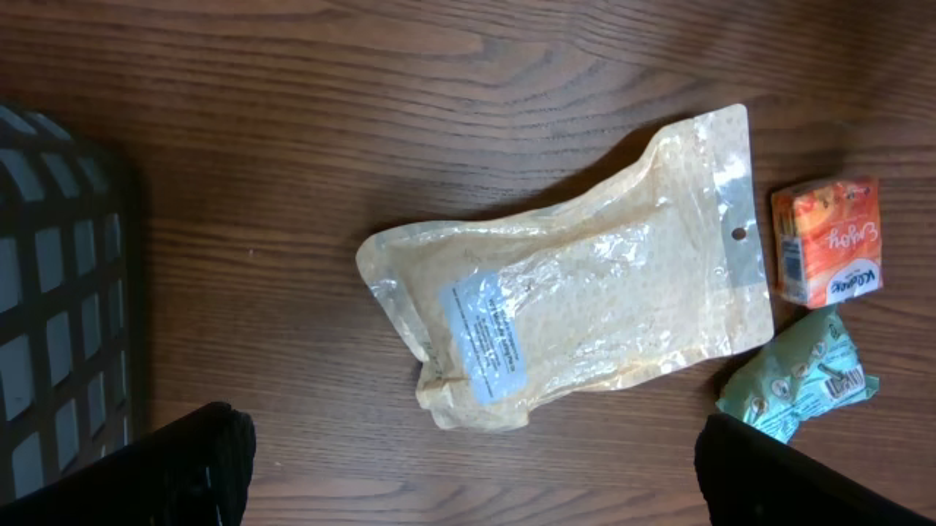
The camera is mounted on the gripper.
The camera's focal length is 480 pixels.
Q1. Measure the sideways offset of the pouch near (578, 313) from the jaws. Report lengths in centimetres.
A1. About 6.2 cm to the right, I think.

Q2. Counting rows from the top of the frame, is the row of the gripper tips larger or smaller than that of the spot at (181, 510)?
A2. The row number is smaller for the gripper tips.

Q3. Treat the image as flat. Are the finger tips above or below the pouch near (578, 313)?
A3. In the image, the finger tips are below the pouch near (578, 313).

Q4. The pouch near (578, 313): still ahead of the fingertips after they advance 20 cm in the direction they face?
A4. Nope.

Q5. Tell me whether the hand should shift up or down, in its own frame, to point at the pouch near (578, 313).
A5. The gripper should go down.

